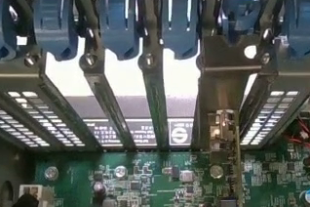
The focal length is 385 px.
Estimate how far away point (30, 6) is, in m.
0.12
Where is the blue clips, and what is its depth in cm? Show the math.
Location: (109, 18)
Edge pixels: (100, 28), (136, 22)
Apparent span = √((136 − 100)² + (28 − 22)²) = 36 px
Actual span ≈ 1.1 cm
Distance = focal length × actual span / apparent span = 385 × 1.1 / 36 = 11.8 cm
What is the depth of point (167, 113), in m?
0.18
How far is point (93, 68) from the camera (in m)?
0.13
